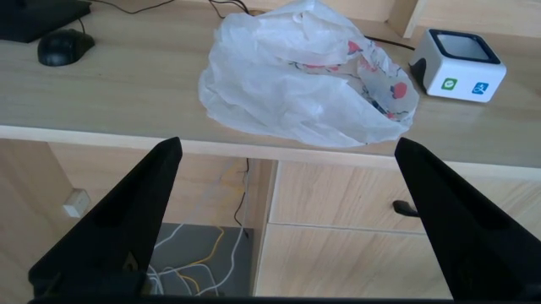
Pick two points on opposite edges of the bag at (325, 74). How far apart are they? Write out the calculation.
Physical size: about 27.5 cm
Opposite edges: (209, 52), (417, 92)
Apparent size = sqrt((417 - 209)^2 + (92 - 52)^2) = 212 px
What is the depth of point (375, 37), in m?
0.618
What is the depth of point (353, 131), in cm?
27.2
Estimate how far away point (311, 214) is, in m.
0.407
